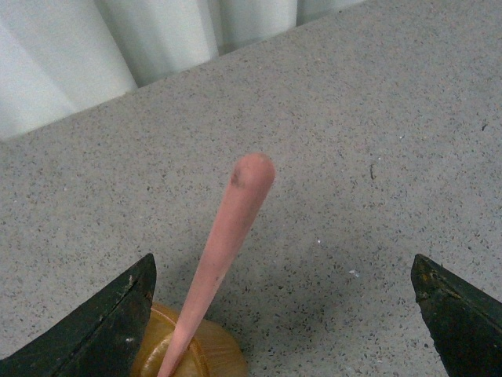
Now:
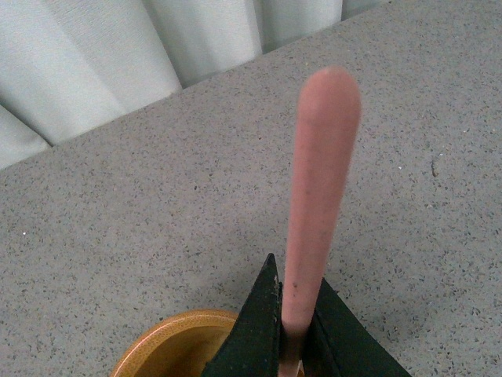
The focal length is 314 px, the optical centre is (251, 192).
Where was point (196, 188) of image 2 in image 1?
[149, 188]
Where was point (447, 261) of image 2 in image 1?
[380, 256]
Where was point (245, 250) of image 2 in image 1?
[195, 249]
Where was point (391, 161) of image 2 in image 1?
[334, 164]
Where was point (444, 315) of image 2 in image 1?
[375, 306]
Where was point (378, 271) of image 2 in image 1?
[319, 267]
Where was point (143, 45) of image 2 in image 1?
[95, 43]
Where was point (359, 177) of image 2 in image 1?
[305, 179]
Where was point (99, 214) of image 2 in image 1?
[48, 214]
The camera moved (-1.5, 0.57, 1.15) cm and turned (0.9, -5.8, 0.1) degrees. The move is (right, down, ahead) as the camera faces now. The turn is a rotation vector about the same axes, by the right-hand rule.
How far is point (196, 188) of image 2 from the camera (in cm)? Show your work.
Same point in image 1: (149, 188)
Lens distortion: small
Corrected for the turn = (149, 188) rotated by (-0.9, 5.8, -0.1) degrees = (183, 193)
Disparity in x = 183 - 196 = -13 px
Pixels from centre = 183 - 251 = -68 px
Depth = (focal length * move right - pixels from centre * move ahead) / disparity = (314 * (-1.5) - (-68) * 1.15) / (-13) = (-471 - (-78.2)) / (-13) = -392.8 / (-13) = 30.2 cm
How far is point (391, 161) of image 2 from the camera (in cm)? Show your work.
Same point in image 1: (334, 164)
Lens distortion: small
Corrected for the turn = (334, 164) rotated by (-0.9, 5.8, -0.1) degrees = (369, 168)
Disparity in x = 369 - 391 = -22 px
Pixels from centre = 369 - 251 = 118 px
Depth = (focal length * move right - pixels from centre * move ahead) / disparity = (314 * (-1.5) - 118 * 1.15) / (-22) = (-471 - 135.7) / (-22) = -606.7 / (-22) = 27.6 cm
